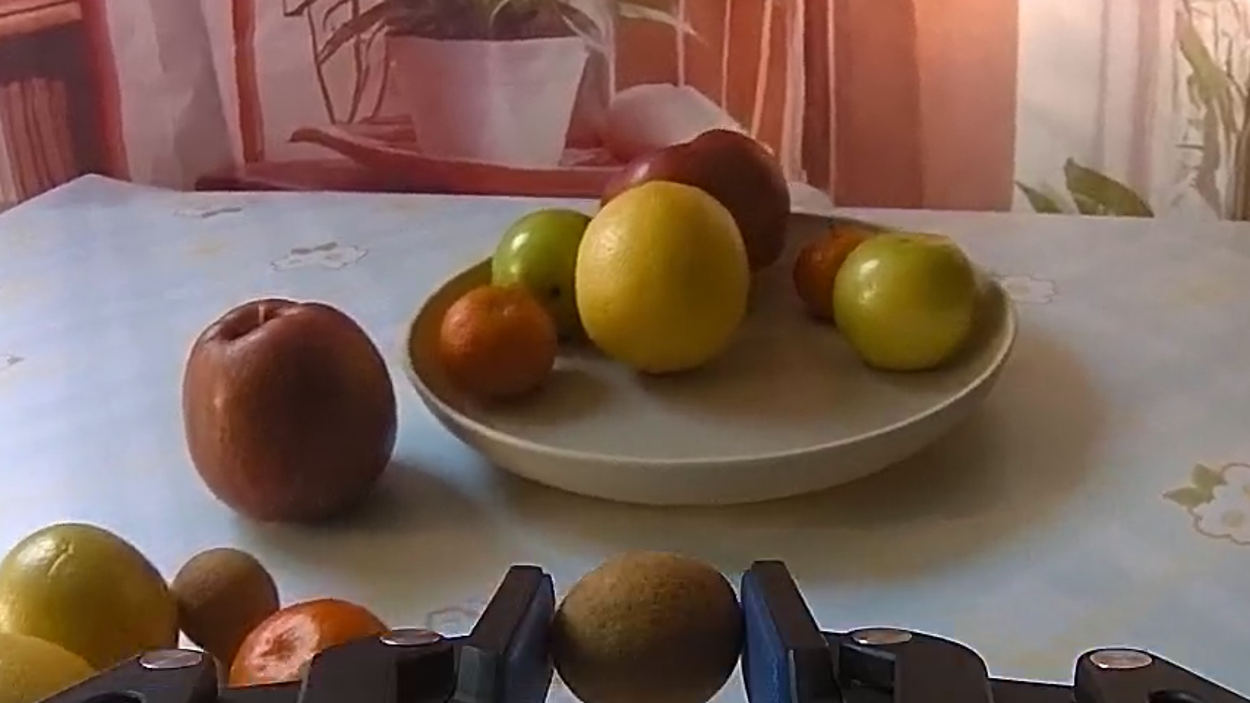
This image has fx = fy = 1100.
Left or right: in which direction does the red apple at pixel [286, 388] need to move to be horizontally centred, with the camera kept still?
[1] left [2] right
Answer: 2
Would you say the yellow lemon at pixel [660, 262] is narrower than 3.6 centimetres?
[1] Yes [2] No
Answer: 2
in the image, relative to the red apple, is the yellow lemon left or right?
[1] right [2] left
Answer: 1
For the red apple to end up at the beige plate at pixel [782, 415], does it shift right or left?
[1] left [2] right
Answer: 2
to bring the small brown kiwi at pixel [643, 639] to the beige plate at pixel [782, 415], closer to camera or farther from camera?
[1] closer [2] farther
Answer: 2
Which direction, right or left, would a robot push the small brown kiwi to get it to the red apple?
[1] left [2] right
Answer: 1
